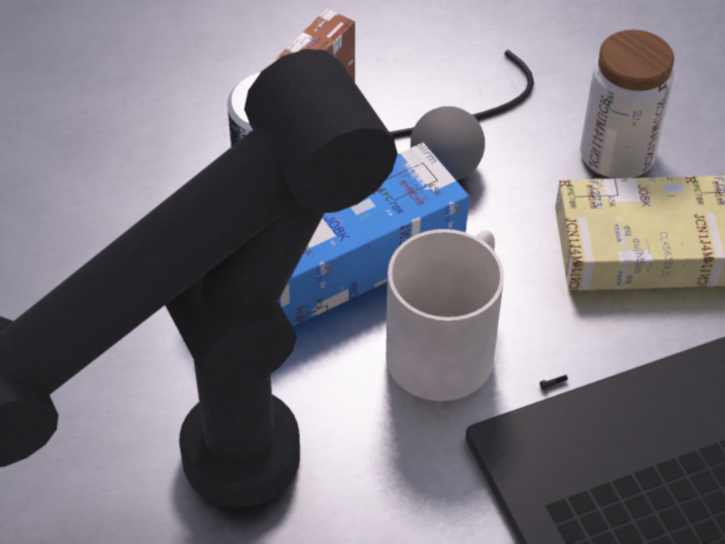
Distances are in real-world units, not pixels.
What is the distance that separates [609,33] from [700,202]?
260 mm

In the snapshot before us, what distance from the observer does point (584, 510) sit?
1.171 m

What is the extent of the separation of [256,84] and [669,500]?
0.466 metres

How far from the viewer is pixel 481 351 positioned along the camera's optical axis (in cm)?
121.3

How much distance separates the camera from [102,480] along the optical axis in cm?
119.9

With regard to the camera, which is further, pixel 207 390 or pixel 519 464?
pixel 519 464

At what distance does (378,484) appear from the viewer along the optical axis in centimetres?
119.9

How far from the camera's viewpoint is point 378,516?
1.182 meters

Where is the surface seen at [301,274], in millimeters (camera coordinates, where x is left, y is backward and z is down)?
(49, -1245, 2)

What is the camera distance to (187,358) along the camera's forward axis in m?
1.272

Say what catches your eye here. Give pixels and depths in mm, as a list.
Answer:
- mug (444,290): 1274 mm
- ball (451,139): 1344 mm

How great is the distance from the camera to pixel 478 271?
1.237 metres

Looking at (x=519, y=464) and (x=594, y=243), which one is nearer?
(x=519, y=464)

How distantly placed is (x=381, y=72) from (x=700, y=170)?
313 millimetres

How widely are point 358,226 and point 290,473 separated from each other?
21.8 cm

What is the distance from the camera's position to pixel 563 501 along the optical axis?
46.30 inches

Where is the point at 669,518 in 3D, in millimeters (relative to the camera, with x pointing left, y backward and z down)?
(-231, -1168, 185)

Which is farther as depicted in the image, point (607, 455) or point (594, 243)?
point (594, 243)
